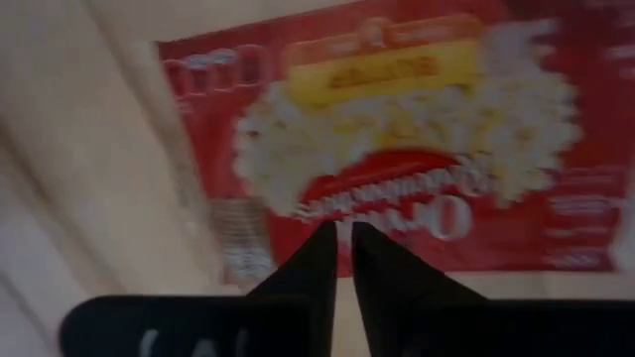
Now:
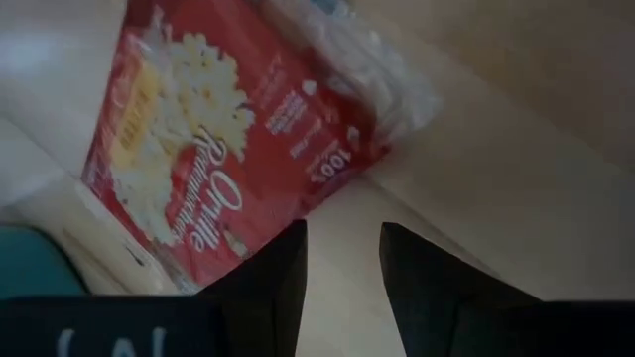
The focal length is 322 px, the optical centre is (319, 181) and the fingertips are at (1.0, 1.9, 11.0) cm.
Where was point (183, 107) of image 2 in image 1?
[483, 122]
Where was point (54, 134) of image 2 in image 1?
out of view
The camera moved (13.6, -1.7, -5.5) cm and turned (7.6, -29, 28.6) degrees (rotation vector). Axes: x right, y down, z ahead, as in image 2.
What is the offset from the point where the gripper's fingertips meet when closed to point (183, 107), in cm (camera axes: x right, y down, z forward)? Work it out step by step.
Same point in image 1: (483, 122)
Lens distortion: small
With the camera's turn undone = (483, 122) rotated by (-7.6, 29, -28.6) degrees = (692, -9)
Shift in x = 692 - 183 = 509 px
Pixels from centre = 692 - 319 = 373 px
Depth = (focal length * move right - pixels from centre * move ahead) / shift = (322 * 13.6 - 373 * (-5.5)) / 509 = (4379.2 - (-2051.5)) / 509 = 6430.7 / 509 = 12.6 cm
Right of the camera = (x - centre x) * depth / focal length = (183 - 319) * 12.6 / 322 = -5.3 cm
Down from the camera = (y - centre y) * depth / focal length = (107 - 181) * 12.6 / 322 = -2.9 cm
Offset = (right, down, depth) - fingertips = (-5.3, -2.9, 12.6) - (1.0, 1.9, 11.0) = (-6.3, -4.8, 1.6) cm
Between the fingers? no
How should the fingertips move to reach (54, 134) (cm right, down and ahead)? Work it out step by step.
Same point in image 1: out of view, so can't triangulate
Depth ≈ 20.4 cm
Right of the camera ≈ -17.1 cm
Down from the camera ≈ -3.0 cm
Offset = (right, down, depth) - fingertips = (-17.1, -3.0, 20.4) - (1.0, 1.9, 11.0) = (-18.1, -4.9, 9.4) cm
Between the fingers? no
